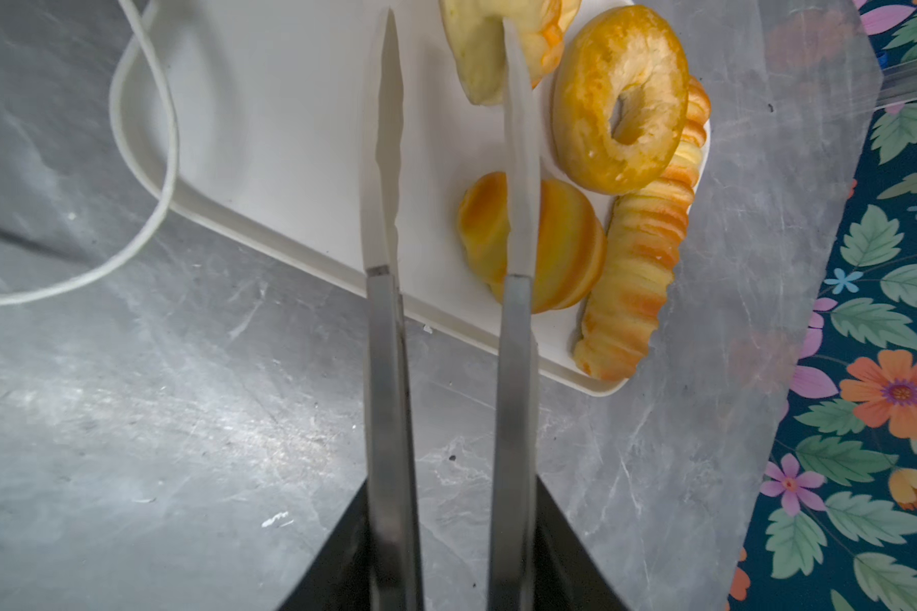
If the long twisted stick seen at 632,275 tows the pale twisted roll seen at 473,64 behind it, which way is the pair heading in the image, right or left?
Right.

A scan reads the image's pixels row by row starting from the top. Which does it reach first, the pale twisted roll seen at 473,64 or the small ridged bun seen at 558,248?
The pale twisted roll.

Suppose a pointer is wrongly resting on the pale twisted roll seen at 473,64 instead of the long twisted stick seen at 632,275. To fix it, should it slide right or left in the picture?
Right.

